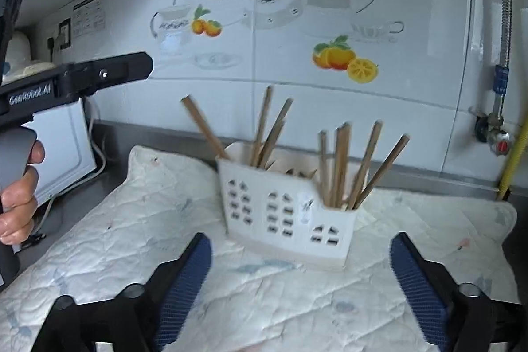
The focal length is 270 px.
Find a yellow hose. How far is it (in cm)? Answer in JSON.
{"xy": [507, 170], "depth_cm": 35.8}
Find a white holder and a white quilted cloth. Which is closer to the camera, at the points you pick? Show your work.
White holder: pixel (276, 212), depth ≈ 35.0 cm
White quilted cloth: pixel (286, 350), depth ≈ 25.2 cm
Compare the depths: 25.2 < 35.0
Answer: white quilted cloth
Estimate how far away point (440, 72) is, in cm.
34.6
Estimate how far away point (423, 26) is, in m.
0.326
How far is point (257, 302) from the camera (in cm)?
31.1
